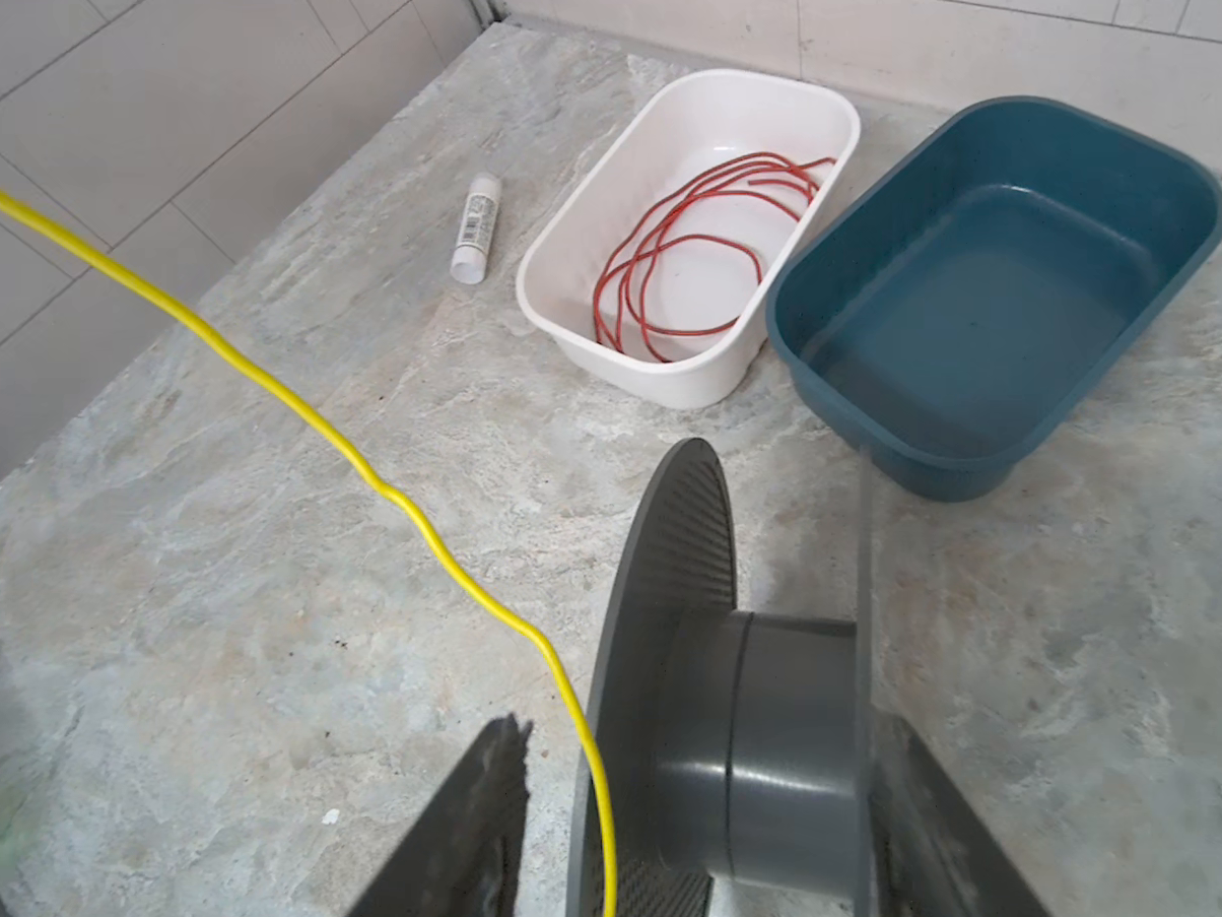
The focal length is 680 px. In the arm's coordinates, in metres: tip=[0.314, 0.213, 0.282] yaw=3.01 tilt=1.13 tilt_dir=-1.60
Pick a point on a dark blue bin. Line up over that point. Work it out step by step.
Dark blue bin: at (969, 298)
Where the gripper would land: (809, 874)
Gap right in the image ≈ 0.133 m
Gap up in the image ≈ 0.282 m
Image right, in the arm's axes = (cos(yaw), sin(yaw)) = (cos(3.01), sin(3.01)) = (-0.991, 0.131)
Image up, in the arm's axes = (-sin(yaw), cos(yaw)) = (-0.131, -0.991)
Move = gap right * image right + gap up * image up = 0.133 * (-0.991, 0.131) + 0.282 * (-0.131, -0.991) = (-0.169, -0.262) m
Target = tip + move = (0.314, 0.213) + (-0.169, -0.262) = (0.145, -0.049) m
Length of the move = sqrt((-0.169)^2 + (-0.262)^2) = 0.312 m
Lined up to begin with (within 0.02 m)? 0.312 >= 0.02, so no
